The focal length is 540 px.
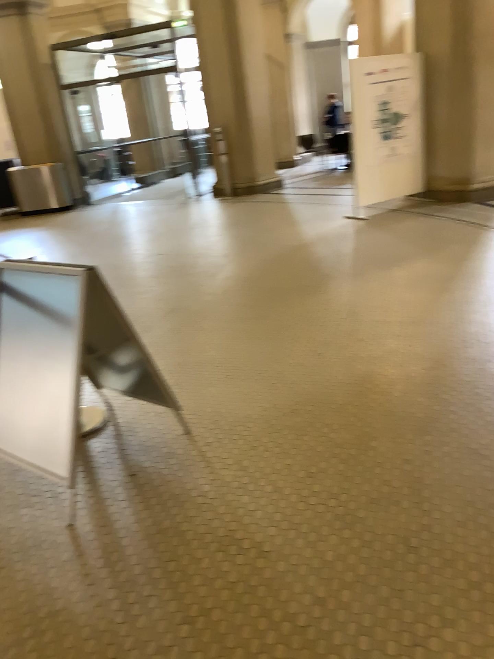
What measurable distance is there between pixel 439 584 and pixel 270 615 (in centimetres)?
56

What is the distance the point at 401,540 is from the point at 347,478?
40cm

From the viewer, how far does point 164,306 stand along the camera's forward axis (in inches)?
184

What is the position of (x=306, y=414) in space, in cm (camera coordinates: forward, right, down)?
(284, 30, 45)

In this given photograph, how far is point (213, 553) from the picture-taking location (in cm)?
201

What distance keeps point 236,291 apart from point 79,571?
3.17m

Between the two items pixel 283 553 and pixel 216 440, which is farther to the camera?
pixel 216 440

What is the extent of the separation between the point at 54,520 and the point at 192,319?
7.42 ft

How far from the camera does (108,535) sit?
217cm

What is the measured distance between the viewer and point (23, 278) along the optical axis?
240 cm

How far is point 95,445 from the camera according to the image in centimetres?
276

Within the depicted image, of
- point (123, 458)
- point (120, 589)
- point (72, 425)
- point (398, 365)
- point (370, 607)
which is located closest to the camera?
point (370, 607)

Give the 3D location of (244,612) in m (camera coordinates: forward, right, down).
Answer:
(1.75, -0.01, 0.92)

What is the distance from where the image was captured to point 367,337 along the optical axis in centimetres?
365

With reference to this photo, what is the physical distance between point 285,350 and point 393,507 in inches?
63.8

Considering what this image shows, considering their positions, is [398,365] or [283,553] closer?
[283,553]

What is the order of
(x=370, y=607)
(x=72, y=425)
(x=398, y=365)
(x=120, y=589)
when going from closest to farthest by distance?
(x=370, y=607) < (x=120, y=589) < (x=72, y=425) < (x=398, y=365)

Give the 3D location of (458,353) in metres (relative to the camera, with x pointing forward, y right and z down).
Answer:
(3.31, 1.28, 0.15)

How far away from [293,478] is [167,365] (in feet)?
4.95

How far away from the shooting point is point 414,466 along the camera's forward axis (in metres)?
2.35

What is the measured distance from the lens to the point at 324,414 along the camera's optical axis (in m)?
2.82

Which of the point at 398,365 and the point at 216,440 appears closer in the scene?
the point at 216,440

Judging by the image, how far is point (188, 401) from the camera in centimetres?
312
